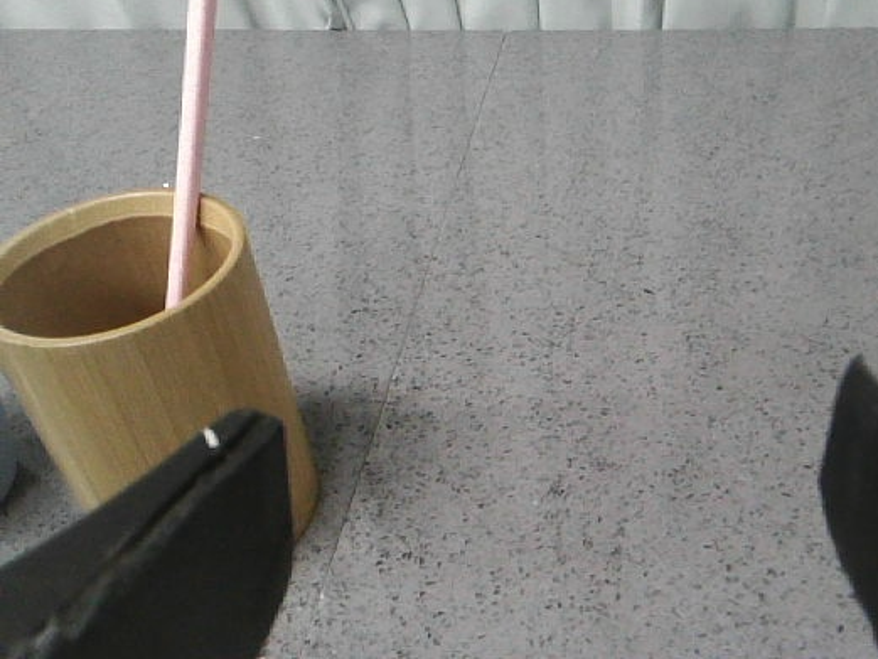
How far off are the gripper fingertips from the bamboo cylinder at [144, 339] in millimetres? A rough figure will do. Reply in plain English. The bamboo cylinder at [144, 339] is located 170 millimeters from the end effector's fingertips.
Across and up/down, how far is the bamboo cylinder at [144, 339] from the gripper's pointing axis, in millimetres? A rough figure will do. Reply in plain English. The sideways and vertical offset from the gripper's axis to the bamboo cylinder at [144, 339] is 116 millimeters left and 42 millimeters down.
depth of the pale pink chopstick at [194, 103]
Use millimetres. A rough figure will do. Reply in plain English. The pale pink chopstick at [194, 103] appears at a camera distance of 276 millimeters.
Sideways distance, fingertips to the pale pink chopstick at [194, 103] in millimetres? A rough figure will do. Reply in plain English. The side-to-side move that centers the gripper on the pale pink chopstick at [194, 103] is 116 millimeters left.
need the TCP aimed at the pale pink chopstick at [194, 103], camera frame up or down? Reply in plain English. Aiming the end effector at the pale pink chopstick at [194, 103] requires, in the camera image, a move up.
